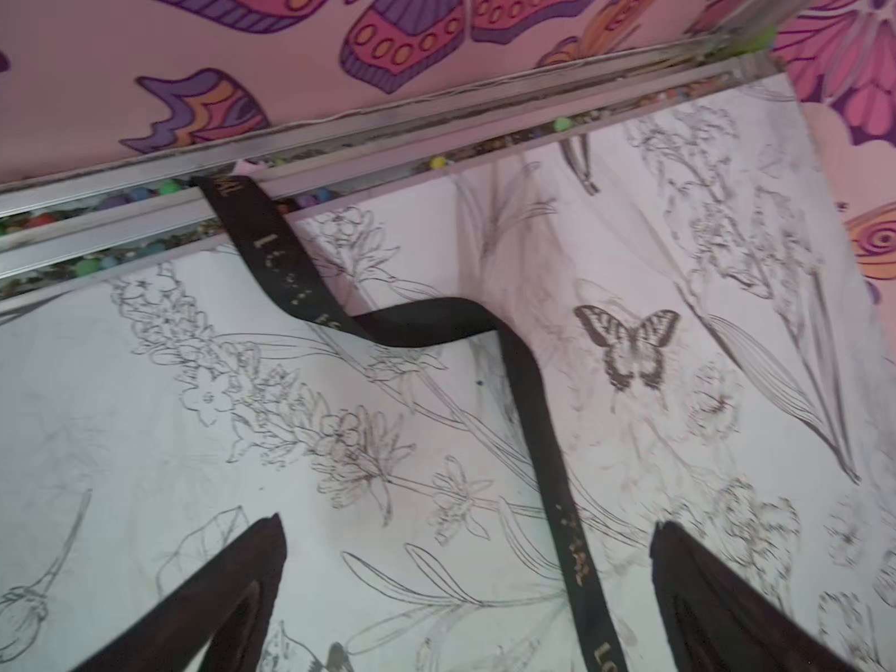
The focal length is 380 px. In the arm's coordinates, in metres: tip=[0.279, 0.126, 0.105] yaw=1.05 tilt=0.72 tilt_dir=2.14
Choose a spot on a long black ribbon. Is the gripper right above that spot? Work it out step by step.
Long black ribbon: pixel (428, 323)
Going straight down, the gripper lands at: (385, 473)
Error right in the picture ≈ 0.021 m
Error up in the picture ≈ 0.071 m
Picture right, in the arm's axes = (cos(yaw), sin(yaw)) = (cos(1.05), sin(1.05)) = (0.498, 0.867)
Picture up, in the arm's axes = (-sin(yaw), cos(yaw)) = (-0.867, 0.498)
Move = error right × picture right + error up × picture up = 0.021 × (0.498, 0.867) + 0.071 × (-0.867, 0.498) = (-0.051, 0.054) m
Goal = tip + move = (0.279, 0.126) + (-0.051, 0.054) = (0.228, 0.180) m
Length of the move = √((-0.051)² + 0.054²) = 0.074 m
Lined up (within 0.02 m)? 0.074 ≥ 0.02, so no
